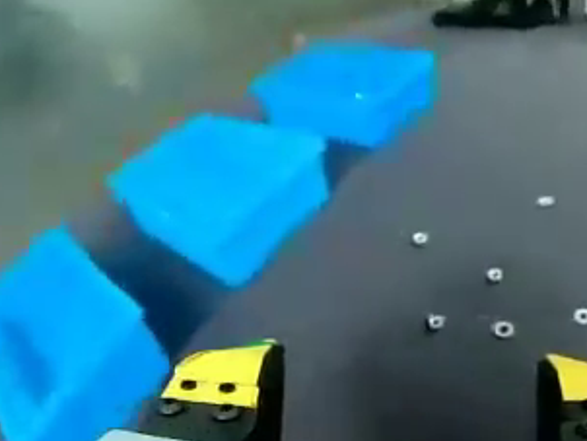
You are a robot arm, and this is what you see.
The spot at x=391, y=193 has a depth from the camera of 30.5 centimetres.
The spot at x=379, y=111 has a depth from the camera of 34.1 centimetres.
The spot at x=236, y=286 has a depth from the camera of 27.8 centimetres.
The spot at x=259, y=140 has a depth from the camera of 33.2 centimetres.
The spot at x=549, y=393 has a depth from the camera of 8.2 centimetres.
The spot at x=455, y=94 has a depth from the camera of 40.3 centimetres.
